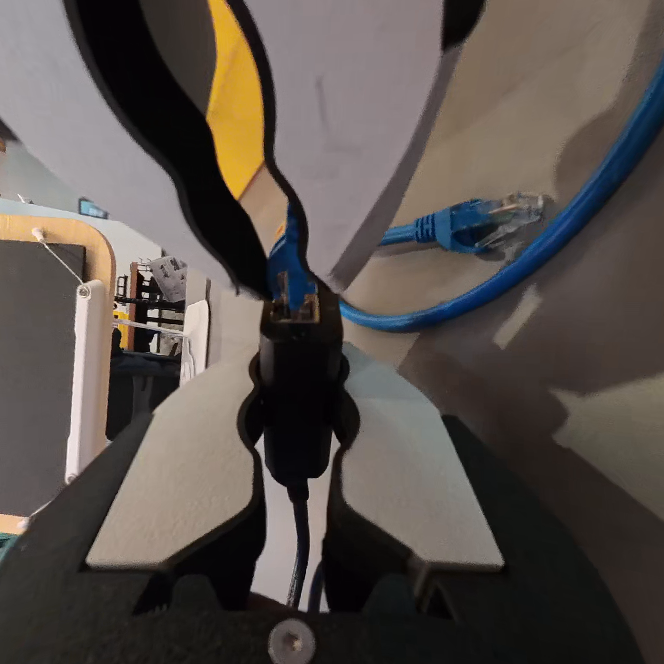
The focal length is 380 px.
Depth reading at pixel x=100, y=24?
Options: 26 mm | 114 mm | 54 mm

54 mm

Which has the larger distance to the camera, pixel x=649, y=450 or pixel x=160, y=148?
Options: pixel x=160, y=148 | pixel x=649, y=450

pixel x=649, y=450

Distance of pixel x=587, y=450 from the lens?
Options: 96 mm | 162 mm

96 mm

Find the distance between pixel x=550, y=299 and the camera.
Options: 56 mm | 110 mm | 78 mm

110 mm

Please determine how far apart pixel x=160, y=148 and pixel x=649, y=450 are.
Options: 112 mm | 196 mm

112 mm

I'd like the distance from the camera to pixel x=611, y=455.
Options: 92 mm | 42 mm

92 mm

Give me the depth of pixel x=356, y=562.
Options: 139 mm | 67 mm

67 mm

